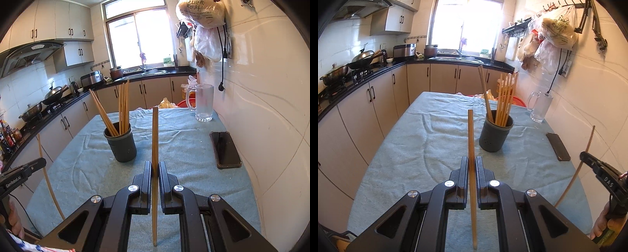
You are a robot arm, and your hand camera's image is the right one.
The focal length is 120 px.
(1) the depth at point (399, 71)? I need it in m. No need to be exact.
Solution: 1.15
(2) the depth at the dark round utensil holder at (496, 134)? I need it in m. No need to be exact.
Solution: 0.31
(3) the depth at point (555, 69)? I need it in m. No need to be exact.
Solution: 0.58
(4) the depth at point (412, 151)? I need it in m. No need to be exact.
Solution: 0.30
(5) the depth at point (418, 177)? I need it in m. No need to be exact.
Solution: 0.25
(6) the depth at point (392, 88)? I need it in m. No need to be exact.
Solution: 1.09
